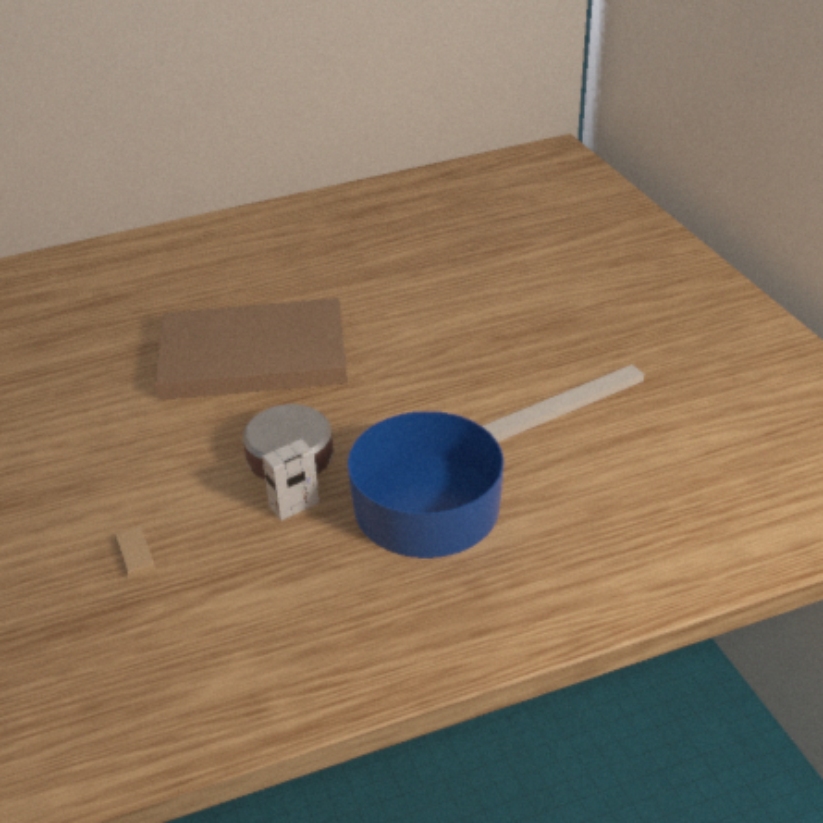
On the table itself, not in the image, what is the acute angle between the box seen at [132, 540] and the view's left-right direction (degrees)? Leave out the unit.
66

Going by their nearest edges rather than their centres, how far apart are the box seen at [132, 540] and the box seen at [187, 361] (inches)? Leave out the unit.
7.6

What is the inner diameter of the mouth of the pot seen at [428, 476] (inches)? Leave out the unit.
5.3

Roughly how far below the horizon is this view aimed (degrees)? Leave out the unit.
39

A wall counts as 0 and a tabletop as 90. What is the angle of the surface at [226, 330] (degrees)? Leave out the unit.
90

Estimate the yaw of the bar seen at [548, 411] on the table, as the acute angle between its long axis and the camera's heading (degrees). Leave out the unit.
60

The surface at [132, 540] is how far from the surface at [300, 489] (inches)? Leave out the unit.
6.2

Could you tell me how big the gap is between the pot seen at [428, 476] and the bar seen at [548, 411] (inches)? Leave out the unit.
0.9

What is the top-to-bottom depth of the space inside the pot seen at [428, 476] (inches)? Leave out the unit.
2.1

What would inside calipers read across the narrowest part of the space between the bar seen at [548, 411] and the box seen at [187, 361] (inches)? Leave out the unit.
6.0

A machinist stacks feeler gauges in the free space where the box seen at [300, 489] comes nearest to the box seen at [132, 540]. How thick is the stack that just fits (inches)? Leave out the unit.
4.6

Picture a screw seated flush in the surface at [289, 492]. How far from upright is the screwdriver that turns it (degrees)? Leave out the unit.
90

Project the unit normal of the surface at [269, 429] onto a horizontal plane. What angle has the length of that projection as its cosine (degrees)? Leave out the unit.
90

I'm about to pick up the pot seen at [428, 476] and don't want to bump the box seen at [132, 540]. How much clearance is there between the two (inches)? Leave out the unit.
7.2

